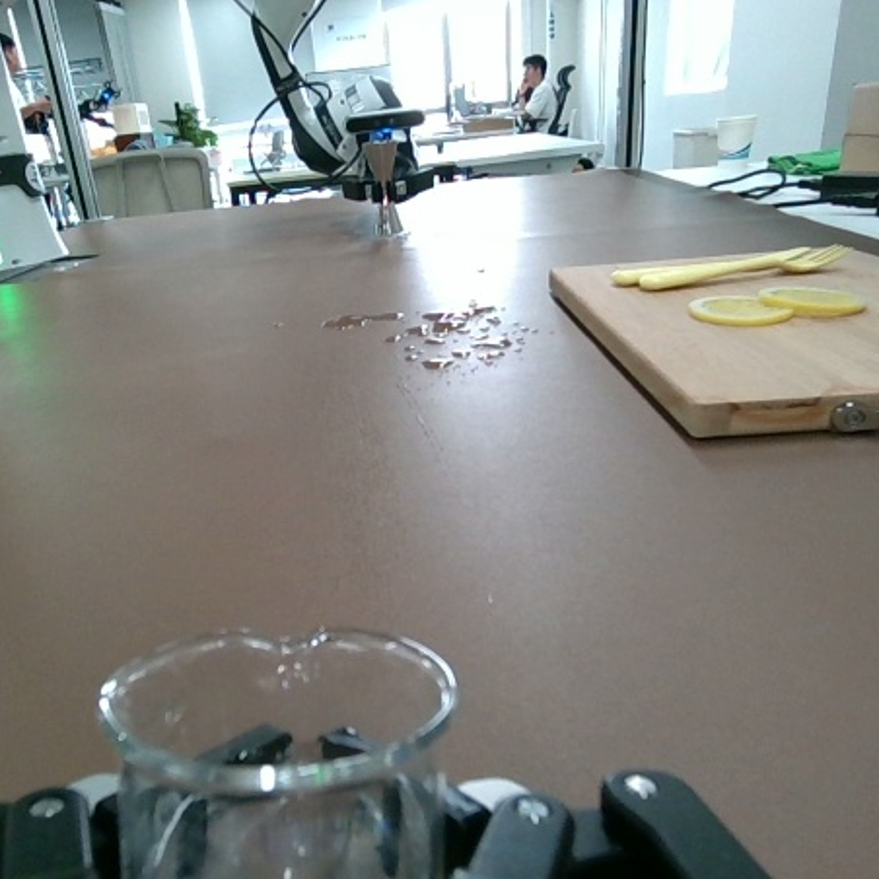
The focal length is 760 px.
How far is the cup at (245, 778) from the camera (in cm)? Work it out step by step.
True size ≈ 4.9 cm
Edges: (121, 778), (442, 778)
Size in the image = 442 - 121 = 321 px
Depth = focal length · true size / size in the image = 760 · 4.9 / 321 = 11.6 cm
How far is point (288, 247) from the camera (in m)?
0.998
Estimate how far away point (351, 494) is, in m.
0.330
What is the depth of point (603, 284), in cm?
56.4
